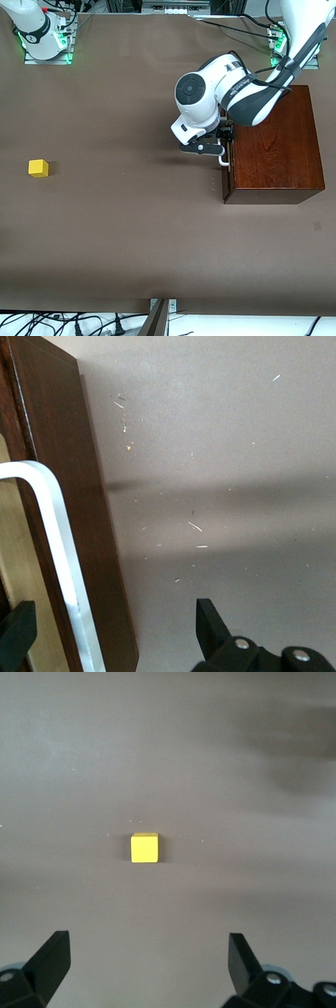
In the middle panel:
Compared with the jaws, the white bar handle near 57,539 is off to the left.
